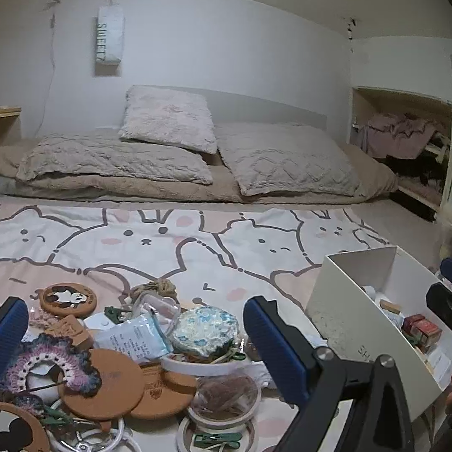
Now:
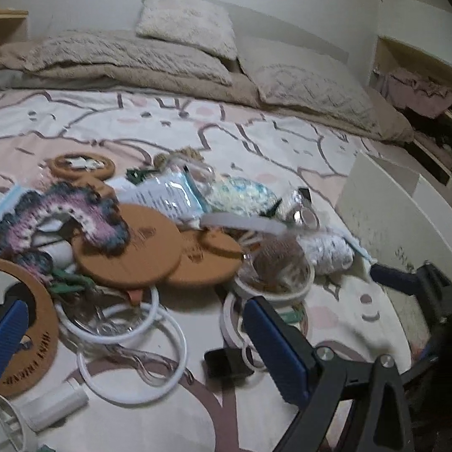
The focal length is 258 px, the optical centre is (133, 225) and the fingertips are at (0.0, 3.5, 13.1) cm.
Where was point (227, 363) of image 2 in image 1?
out of view
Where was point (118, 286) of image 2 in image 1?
[92, 419]
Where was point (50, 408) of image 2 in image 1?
out of view
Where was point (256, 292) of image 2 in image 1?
[204, 420]
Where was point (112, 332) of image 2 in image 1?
[88, 449]
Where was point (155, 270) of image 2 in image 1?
[120, 408]
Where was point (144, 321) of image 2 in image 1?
[113, 441]
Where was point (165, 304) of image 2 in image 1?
[131, 427]
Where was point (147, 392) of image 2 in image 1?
out of view
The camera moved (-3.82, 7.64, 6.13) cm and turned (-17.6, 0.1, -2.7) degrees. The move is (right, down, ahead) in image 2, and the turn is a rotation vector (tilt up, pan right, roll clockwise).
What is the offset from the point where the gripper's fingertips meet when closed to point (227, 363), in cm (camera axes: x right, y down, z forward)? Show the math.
Match in image 1: out of view, so can't triangulate
Depth ≈ 14.9 cm
Right of the camera ≈ 6.4 cm
Down from the camera ≈ 9.4 cm
Offset = (right, down, depth) - fingertips = (6.4, 9.4, 14.9) - (0.0, 3.5, 13.1) = (6.4, 5.9, 1.8) cm
Between the fingers? no
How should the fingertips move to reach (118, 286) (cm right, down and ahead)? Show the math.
Match in image 1: (92, 419)
Lens distortion: too large to triangulate
Depth ≈ 19.1 cm
Right of the camera = (x - centre x) · depth / focal length = (118 - 133) · 19.1 / 258 = -1.1 cm
Down from the camera = (y - centre y) · depth / focal length = (286 - 225) · 19.1 / 258 = 4.5 cm
Offset = (right, down, depth) - fingertips = (-1.1, 4.5, 19.1) - (0.0, 3.5, 13.1) = (-1.1, 1.0, 6.0) cm
Between the fingers? no
